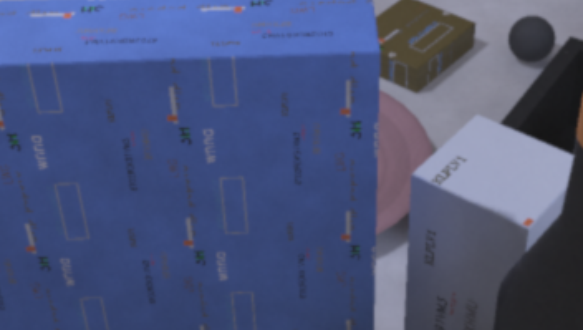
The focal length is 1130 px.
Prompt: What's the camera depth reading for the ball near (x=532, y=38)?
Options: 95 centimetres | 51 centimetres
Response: 95 centimetres

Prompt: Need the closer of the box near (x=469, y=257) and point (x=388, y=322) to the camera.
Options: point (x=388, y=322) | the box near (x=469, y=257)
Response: the box near (x=469, y=257)

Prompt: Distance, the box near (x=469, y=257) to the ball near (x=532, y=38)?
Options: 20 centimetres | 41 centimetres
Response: 41 centimetres

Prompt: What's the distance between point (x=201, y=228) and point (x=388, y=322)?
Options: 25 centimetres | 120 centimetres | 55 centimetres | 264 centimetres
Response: 25 centimetres

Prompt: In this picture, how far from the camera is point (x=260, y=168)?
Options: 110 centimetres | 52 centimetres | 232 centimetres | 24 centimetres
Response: 52 centimetres

